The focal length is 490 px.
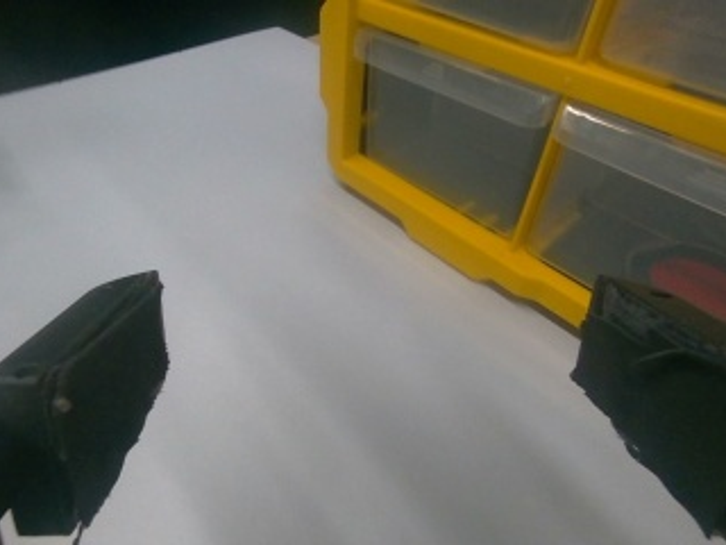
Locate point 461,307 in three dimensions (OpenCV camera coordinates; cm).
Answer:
(5.1, 1.8, 26.2)

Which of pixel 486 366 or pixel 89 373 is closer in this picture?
pixel 89 373

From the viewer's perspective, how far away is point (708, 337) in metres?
0.073

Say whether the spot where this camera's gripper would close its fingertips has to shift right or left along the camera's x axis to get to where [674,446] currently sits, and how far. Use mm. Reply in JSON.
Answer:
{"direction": "right", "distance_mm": 47}

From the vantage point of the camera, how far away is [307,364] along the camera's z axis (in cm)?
23.0

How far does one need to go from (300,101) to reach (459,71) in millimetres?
221

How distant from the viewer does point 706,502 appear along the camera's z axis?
0.233 feet

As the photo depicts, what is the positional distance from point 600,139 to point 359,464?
0.519 feet

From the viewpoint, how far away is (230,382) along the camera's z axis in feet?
0.721

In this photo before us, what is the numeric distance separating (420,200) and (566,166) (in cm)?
8.5

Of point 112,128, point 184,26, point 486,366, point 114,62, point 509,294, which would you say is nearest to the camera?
point 486,366

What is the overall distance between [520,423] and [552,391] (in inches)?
0.96

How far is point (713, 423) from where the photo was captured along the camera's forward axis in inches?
2.77

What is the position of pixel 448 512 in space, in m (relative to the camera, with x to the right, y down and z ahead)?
(0.032, 0.090, 0.188)

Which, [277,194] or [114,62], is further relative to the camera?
[114,62]

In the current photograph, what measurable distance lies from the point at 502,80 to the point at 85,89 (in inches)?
14.82

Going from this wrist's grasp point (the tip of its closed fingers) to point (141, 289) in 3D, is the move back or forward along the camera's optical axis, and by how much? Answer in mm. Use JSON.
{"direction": "back", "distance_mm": 32}

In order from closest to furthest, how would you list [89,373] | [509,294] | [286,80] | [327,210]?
[89,373] < [509,294] < [327,210] < [286,80]

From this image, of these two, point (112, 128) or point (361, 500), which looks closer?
point (361, 500)

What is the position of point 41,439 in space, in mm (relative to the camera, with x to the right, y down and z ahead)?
(-40, 21, 58)

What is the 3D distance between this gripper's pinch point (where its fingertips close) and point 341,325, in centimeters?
13.7

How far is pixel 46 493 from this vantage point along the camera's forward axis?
61 mm

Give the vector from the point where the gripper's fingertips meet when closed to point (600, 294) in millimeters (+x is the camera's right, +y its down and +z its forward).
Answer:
(43, -5, -22)

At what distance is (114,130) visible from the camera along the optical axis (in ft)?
1.216

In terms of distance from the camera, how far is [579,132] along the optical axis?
202mm

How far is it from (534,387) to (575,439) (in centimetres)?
2.7

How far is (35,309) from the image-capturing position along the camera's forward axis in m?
0.241
